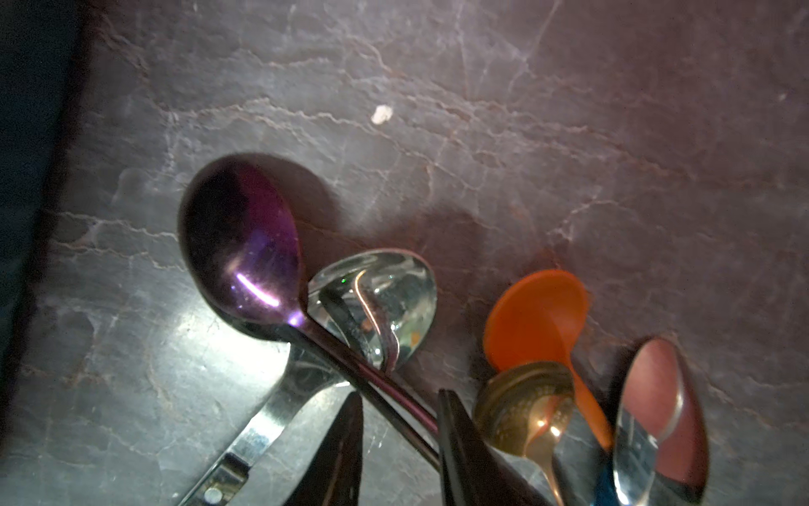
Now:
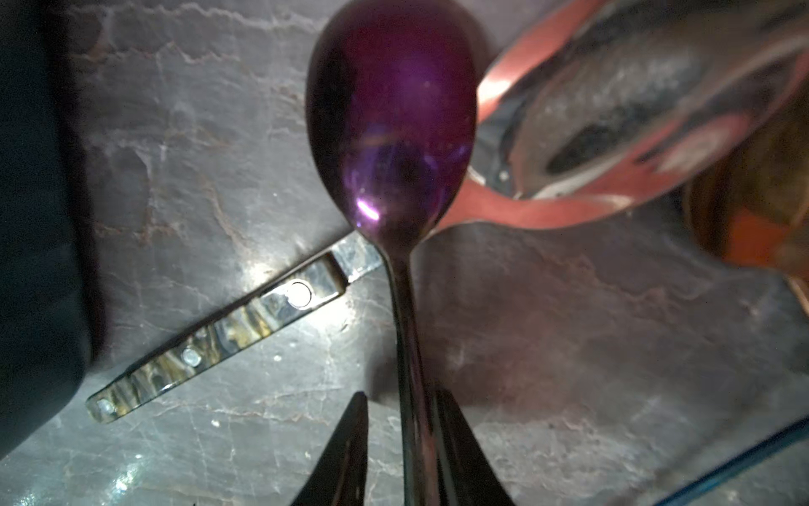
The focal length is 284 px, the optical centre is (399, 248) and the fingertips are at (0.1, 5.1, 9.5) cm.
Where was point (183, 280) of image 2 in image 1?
[99, 421]
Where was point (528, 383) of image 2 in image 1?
out of view
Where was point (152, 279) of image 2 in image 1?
[67, 416]
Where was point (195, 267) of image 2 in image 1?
[115, 411]
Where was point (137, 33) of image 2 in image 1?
[119, 241]
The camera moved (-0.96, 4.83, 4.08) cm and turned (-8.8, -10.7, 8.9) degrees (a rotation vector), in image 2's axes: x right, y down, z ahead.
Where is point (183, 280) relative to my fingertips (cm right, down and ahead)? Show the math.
In image 1: (99, 421)
Lens distortion: small, but non-square pixels can throw off triangulation
Depth ~ 9.6 cm
Right of the camera = (x - centre x) * depth / focal length = (183 - 399) * 9.6 / 284 = -7.3 cm
Down from the camera = (y - centre y) * depth / focal length = (280 - 248) * 9.6 / 284 = 1.1 cm
Offset = (right, down, depth) - fingertips = (-7.3, 1.1, 9.6) - (0.1, 5.1, 9.5) = (-7.4, -4.0, 0.1) cm
Between the fingers? no
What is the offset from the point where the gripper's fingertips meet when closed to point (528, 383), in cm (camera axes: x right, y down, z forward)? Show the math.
In image 1: out of view, so can't triangulate
Depth ~ 9.5 cm
Right of the camera ~ 4.3 cm
Down from the camera ~ 4.2 cm
Offset = (right, down, depth) - fingertips = (4.3, 4.2, 9.5) - (0.1, 5.1, 9.5) = (4.2, -0.9, 0.0) cm
Between the fingers? maybe
